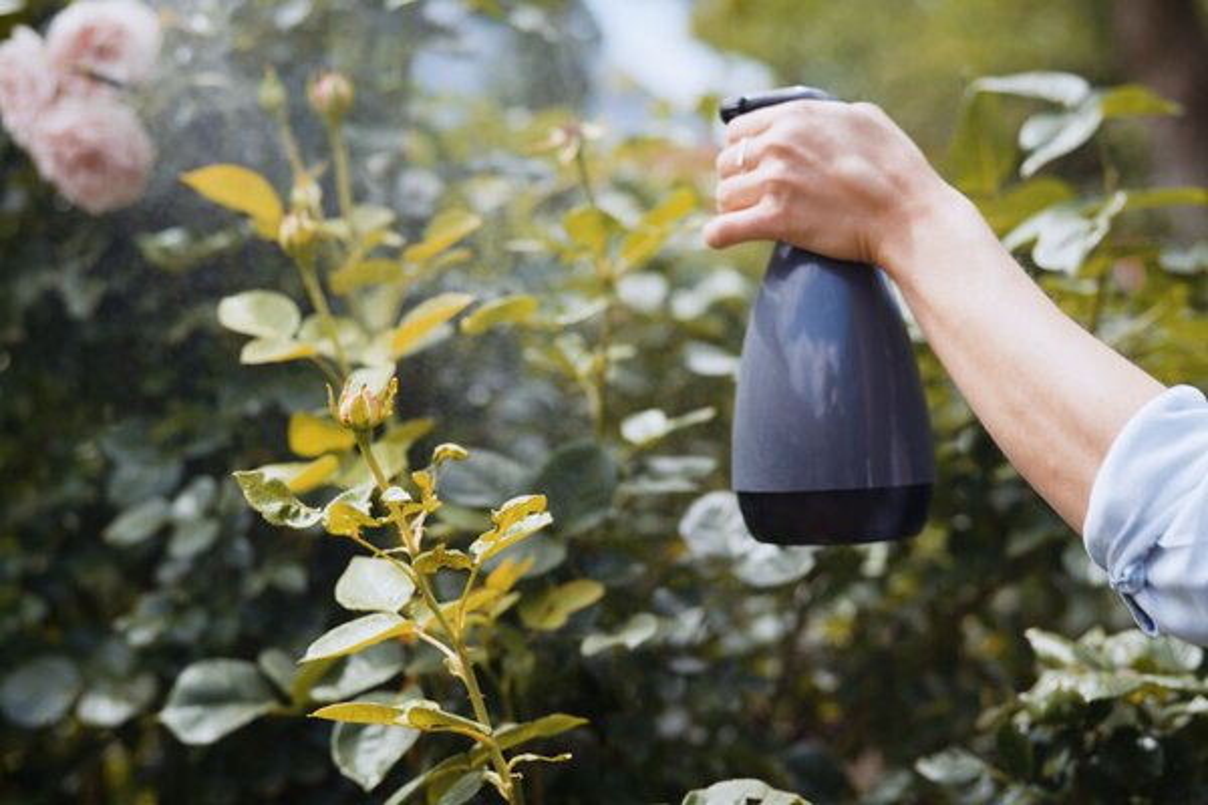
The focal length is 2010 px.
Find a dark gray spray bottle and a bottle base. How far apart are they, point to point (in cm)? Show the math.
Dark gray spray bottle: at (826, 397), depth ≈ 106.4 cm
Bottle base: at (836, 514), depth ≈ 106.6 cm
Difference in the image plane ≈ 6.2 cm
Depth difference = 106.6 - 106.4 = 0.2 cm
Distance = √(difference in the image plane² + depth difference²) = √(6.2² + 0.2²) = 6.2 cm
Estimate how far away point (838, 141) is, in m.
1.054
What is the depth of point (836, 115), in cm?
106.0
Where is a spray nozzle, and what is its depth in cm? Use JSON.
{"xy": [768, 99], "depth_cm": 110.3}
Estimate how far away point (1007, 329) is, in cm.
97.6
